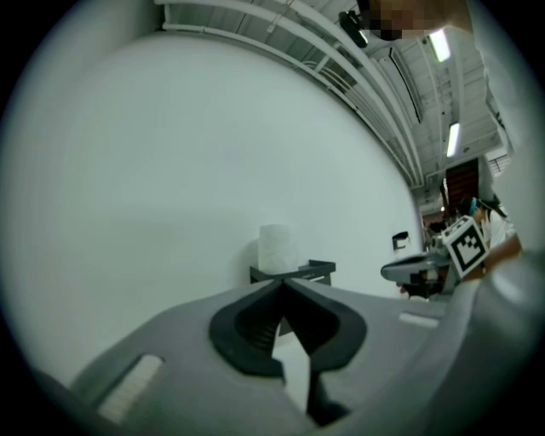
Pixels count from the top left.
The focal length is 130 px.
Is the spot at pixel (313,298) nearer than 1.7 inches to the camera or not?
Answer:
Nope.
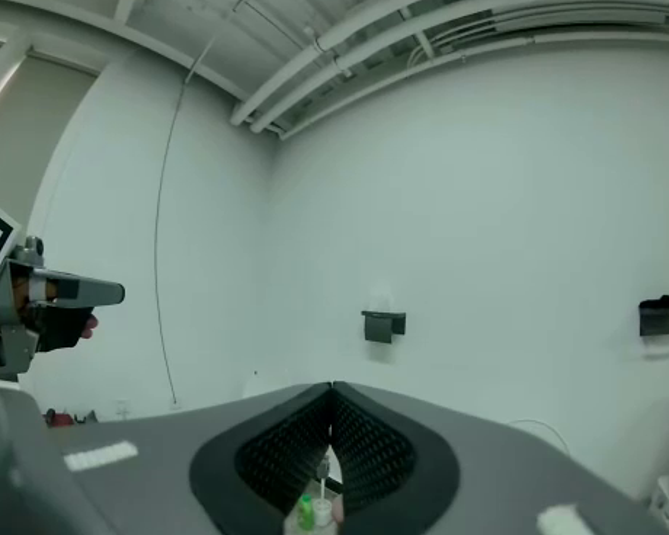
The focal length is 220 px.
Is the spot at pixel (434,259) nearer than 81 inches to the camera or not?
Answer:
Yep.
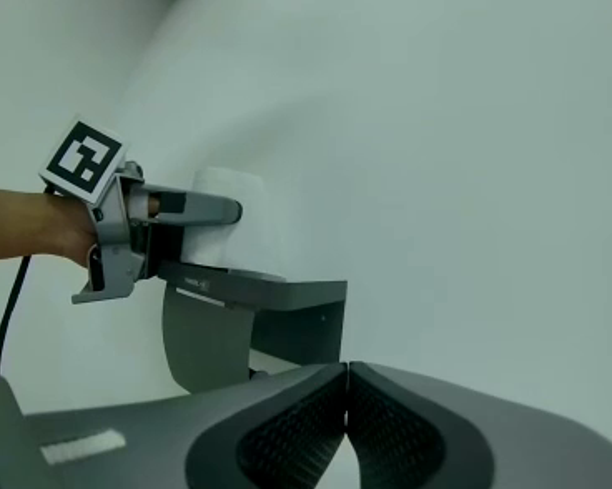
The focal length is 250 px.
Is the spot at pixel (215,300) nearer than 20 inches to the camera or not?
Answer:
Yep.
